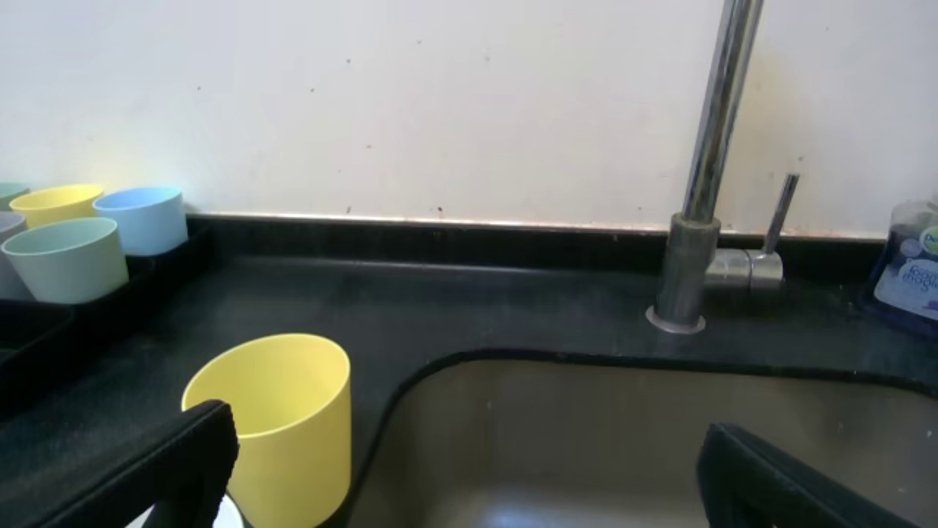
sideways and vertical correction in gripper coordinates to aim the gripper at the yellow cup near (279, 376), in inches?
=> left 4.2; down 4.0
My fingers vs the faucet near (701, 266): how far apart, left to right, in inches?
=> right 7.0
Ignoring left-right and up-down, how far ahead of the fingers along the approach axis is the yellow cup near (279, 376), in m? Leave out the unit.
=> 0.133
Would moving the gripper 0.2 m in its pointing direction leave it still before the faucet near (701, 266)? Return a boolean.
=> True
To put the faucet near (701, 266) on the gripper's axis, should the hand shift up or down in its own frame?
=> down
